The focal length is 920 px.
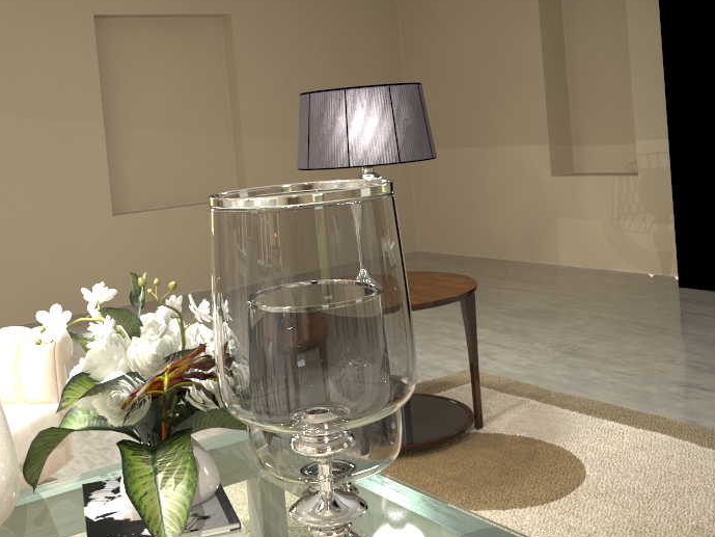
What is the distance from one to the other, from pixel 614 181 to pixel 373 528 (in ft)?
8.51

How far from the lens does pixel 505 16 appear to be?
638cm

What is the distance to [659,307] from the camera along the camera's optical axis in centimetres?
487

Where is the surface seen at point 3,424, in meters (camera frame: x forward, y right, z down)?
(1.86, -0.71, 0.31)

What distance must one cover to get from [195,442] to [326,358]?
0.88 meters

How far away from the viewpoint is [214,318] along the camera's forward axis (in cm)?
115

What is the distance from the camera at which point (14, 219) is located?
5662 millimetres

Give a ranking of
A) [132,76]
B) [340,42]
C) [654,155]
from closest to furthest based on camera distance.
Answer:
1. [654,155]
2. [132,76]
3. [340,42]

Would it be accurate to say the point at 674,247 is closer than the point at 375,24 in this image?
Yes

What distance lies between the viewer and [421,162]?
7.38 m

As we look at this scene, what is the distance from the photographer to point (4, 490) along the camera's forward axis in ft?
6.02

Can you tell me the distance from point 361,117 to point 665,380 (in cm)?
165

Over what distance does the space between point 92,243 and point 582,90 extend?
3.44 m

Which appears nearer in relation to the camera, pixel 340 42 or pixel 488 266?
pixel 488 266

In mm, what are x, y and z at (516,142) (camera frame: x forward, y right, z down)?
(6509, 1121, -889)

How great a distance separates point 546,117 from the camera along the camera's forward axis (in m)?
6.25

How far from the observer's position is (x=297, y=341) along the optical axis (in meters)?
1.06

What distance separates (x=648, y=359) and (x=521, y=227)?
277 centimetres

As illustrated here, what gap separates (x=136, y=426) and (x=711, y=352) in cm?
291

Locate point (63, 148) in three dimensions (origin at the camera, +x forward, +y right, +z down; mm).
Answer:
(5801, -1897, -772)

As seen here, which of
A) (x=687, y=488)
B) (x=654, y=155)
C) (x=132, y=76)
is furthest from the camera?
(x=132, y=76)

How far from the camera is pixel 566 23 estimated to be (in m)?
6.26

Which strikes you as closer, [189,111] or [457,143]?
[189,111]
